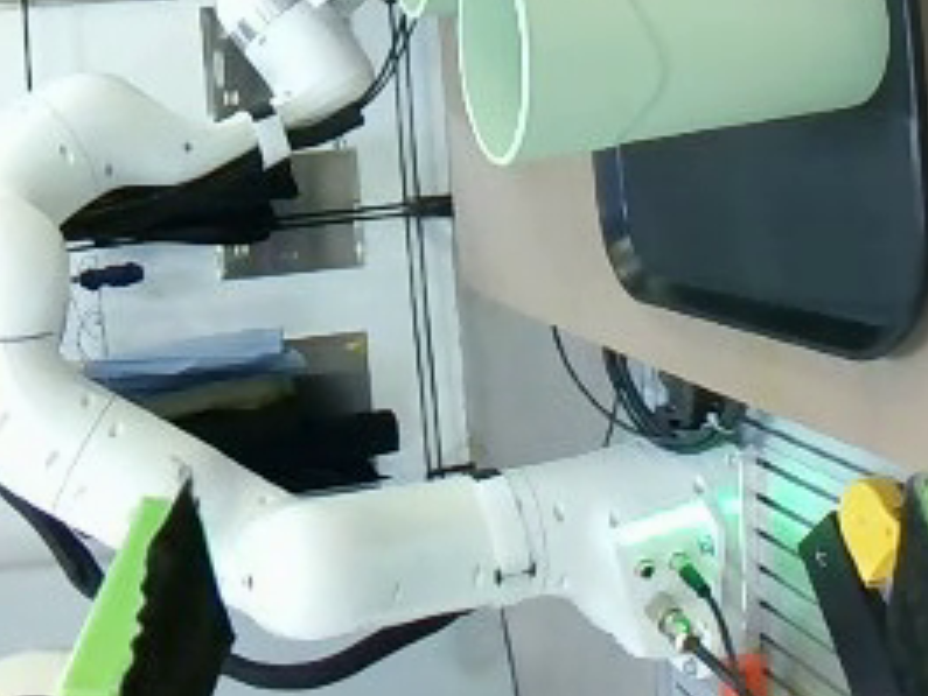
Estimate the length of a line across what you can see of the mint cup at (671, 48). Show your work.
Real size ≈ 17.2 cm
Edge pixels: (460, 48), (887, 48)
Size in pixels = 887 − 460 = 427 px
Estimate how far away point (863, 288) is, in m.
0.527
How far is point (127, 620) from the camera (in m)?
0.113
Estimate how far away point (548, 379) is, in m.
3.650
